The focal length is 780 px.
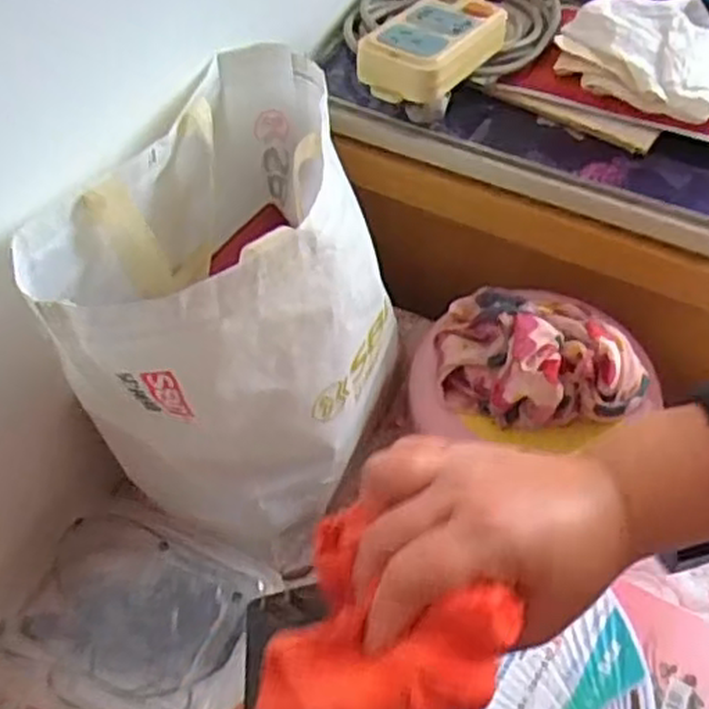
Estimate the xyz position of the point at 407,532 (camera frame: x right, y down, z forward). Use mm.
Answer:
(21, 69, 305)

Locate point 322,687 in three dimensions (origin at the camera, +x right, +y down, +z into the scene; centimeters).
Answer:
(-1.2, 12.1, 28.6)

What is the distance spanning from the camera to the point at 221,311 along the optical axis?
0.406 meters

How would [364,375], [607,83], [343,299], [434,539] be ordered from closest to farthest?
[434,539], [343,299], [364,375], [607,83]

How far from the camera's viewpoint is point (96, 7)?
122.6 centimetres

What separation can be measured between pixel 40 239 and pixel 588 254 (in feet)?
1.338

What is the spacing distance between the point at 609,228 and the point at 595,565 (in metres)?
0.362

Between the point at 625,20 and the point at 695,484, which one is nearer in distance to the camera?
the point at 695,484

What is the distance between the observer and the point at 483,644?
0.948 feet

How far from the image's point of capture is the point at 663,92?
61.3cm

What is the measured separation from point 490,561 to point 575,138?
0.455m

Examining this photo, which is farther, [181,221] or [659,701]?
[181,221]

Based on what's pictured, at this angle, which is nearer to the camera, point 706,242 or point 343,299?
point 343,299

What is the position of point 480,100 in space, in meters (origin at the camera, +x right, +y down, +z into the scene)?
(0.109, -0.219, 0.671)

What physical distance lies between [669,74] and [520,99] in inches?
4.65

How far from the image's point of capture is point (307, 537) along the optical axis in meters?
0.602

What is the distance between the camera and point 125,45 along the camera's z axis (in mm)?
1262

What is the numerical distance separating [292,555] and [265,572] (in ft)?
0.223

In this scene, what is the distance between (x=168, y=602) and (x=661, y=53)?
1.872 feet

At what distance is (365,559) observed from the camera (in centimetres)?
31.5

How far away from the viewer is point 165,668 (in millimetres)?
521

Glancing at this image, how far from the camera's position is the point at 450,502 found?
30.9 centimetres

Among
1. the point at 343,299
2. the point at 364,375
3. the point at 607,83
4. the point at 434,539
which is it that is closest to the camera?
the point at 434,539
